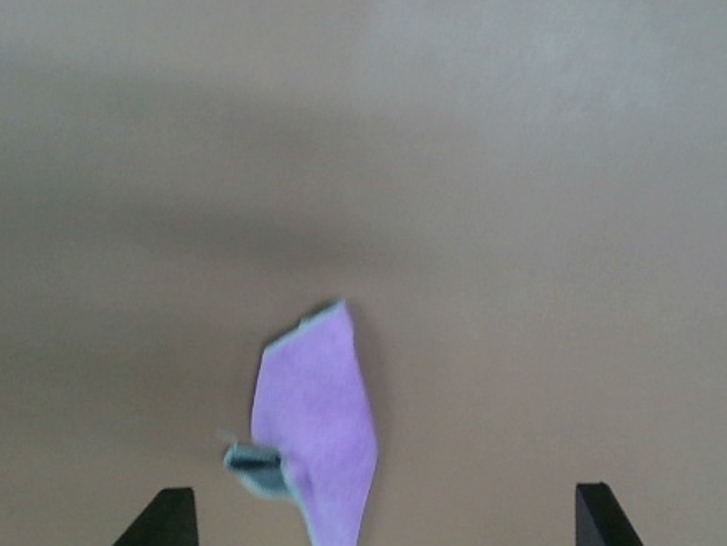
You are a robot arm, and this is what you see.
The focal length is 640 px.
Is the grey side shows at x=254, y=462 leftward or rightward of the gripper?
For alignment with the grey side shows at x=254, y=462, the direction of travel is left.
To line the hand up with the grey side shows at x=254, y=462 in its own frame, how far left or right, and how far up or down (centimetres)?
Aligning the claw with the grey side shows at x=254, y=462 in gripper coordinates takes 14.2 centimetres left and 16.7 centimetres down.
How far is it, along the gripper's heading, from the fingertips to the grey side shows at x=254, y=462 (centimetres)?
The gripper's remaining advance to be level with the grey side shows at x=254, y=462 is 38.9 centimetres.
